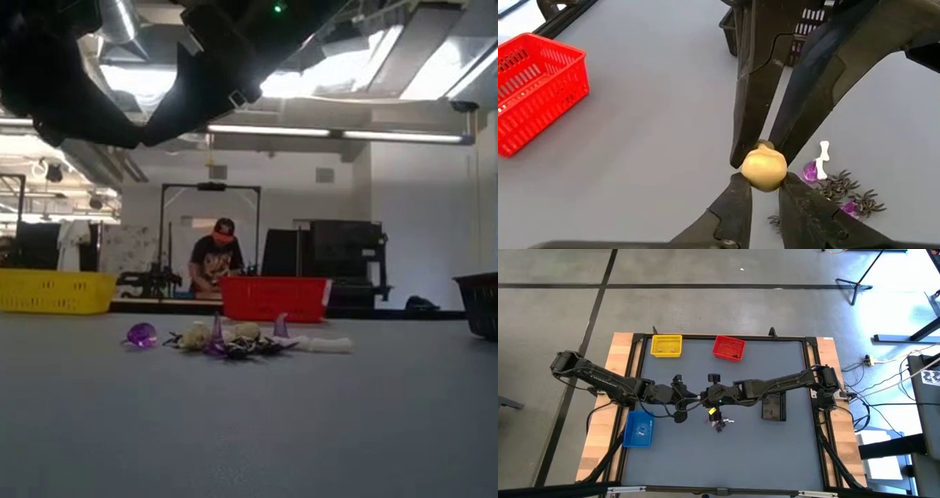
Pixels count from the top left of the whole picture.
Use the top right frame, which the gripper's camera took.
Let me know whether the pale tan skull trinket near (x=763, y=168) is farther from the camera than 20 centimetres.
No.
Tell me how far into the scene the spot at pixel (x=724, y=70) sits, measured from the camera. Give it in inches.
That's 15.7 inches.
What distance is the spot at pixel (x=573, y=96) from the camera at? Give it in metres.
Depth: 0.351 metres.
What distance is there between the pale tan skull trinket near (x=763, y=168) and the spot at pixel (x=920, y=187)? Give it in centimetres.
~25.2 centimetres
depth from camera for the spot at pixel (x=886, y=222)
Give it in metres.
Somewhere near 0.241 metres.
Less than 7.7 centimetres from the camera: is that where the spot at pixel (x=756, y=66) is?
No.
